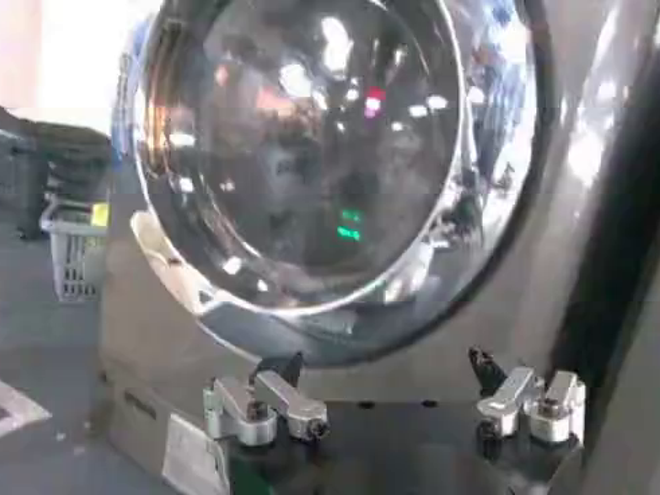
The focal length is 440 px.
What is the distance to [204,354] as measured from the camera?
63.7cm

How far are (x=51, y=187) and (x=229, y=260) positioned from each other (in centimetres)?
149.3

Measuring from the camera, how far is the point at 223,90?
2.033ft

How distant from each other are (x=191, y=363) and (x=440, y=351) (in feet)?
1.210

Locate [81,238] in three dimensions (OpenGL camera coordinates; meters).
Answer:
(-0.658, 0.023, -1.220)

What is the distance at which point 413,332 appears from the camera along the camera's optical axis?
1.596ft

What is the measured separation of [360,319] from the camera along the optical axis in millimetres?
512

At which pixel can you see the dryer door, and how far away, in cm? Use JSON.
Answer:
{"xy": [325, 162], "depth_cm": 55.8}

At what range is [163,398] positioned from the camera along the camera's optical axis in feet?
2.223

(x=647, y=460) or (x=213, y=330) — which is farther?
(x=213, y=330)

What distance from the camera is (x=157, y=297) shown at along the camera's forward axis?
0.679m

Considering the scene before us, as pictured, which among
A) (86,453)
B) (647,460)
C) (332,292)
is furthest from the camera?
(86,453)

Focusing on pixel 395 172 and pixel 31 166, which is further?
pixel 31 166

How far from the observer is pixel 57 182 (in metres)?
1.763

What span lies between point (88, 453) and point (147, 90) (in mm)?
578

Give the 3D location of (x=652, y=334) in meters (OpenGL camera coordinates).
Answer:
(0.307, -0.082, -0.387)

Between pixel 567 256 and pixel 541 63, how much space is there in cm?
18.6

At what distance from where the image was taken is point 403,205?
0.505m
